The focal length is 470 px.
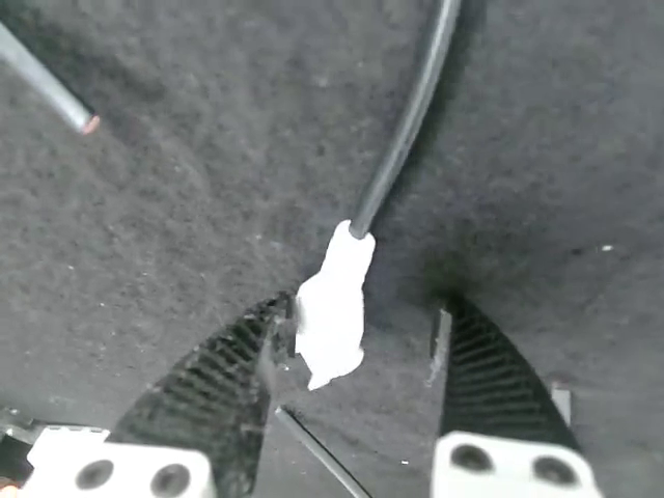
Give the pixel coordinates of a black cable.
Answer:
[410,125]

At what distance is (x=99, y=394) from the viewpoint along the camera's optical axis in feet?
0.757

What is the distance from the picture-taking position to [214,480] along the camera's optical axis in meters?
0.078

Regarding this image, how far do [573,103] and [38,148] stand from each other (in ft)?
0.389

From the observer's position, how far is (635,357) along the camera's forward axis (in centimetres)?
11.5

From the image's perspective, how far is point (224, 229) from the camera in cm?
12.1

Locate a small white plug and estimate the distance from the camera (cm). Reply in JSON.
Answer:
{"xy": [330, 316], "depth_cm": 12.6}

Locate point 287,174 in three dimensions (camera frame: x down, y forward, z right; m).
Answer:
(-0.015, 0.103, -0.008)

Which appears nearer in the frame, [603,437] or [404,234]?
[404,234]

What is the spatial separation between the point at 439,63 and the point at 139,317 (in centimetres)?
13.4

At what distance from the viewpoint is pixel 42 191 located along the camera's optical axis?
129mm

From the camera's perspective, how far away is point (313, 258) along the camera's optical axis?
12.1 centimetres

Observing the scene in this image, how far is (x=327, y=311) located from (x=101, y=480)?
0.064 meters

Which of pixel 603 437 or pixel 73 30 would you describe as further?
pixel 603 437

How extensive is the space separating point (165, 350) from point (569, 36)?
0.529 feet

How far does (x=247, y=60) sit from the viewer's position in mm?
87

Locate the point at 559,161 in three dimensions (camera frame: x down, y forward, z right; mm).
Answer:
(-14, 85, 42)

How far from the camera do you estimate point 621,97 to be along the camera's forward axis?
7.4 cm

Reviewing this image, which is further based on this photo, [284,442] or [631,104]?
[284,442]
